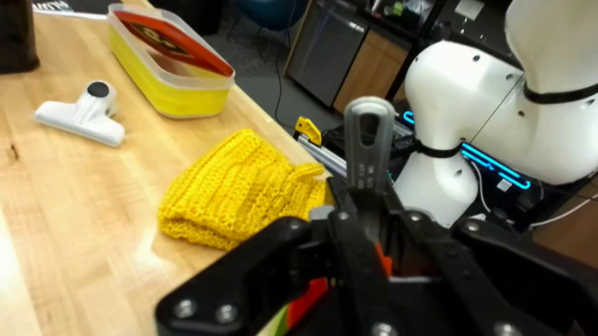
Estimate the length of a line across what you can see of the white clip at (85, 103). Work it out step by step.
Real size: about 6.7 cm
Opposite edges: (76, 134), (93, 80)
Size in pixels = sqrt((93 - 76)^2 + (134 - 80)^2) = 57 px
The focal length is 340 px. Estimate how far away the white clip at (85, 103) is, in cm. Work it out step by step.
Depth = focal length * real size / size in pixels = 340 * 6.7 / 57 = 40.0 cm
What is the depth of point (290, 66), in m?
3.345
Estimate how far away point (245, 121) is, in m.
0.534
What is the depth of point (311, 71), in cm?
315.4
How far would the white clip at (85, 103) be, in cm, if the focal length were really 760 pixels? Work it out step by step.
Depth = focal length * real size / size in pixels = 760 * 6.7 / 57 = 89.3 cm
